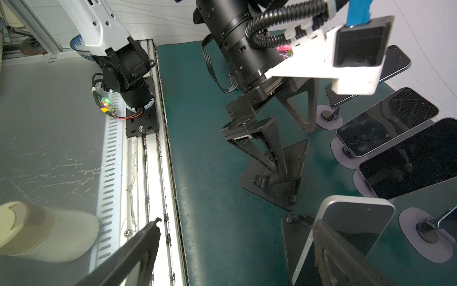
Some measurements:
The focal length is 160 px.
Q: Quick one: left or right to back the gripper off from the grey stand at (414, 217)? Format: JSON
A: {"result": "left"}
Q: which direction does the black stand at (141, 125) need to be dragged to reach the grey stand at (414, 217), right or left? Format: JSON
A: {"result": "right"}
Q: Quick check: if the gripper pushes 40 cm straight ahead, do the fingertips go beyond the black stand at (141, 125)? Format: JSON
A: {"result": true}
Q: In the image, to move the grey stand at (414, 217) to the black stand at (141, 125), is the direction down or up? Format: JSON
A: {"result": "up"}
